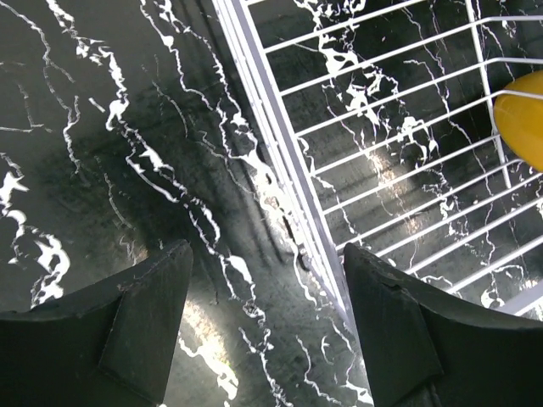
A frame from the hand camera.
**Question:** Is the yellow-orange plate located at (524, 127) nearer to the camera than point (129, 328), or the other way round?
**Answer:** Point (129, 328).

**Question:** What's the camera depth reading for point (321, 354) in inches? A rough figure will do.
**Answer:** 11 inches.

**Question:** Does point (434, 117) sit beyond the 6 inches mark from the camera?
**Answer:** Yes.

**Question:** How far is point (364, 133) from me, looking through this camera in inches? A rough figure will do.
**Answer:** 11 inches.

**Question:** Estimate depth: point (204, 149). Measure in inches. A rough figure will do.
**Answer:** 9 inches.

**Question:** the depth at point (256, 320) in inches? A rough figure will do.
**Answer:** 10 inches.

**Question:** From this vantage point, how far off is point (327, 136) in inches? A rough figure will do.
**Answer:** 10 inches.

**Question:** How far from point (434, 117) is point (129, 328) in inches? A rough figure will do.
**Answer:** 11 inches.

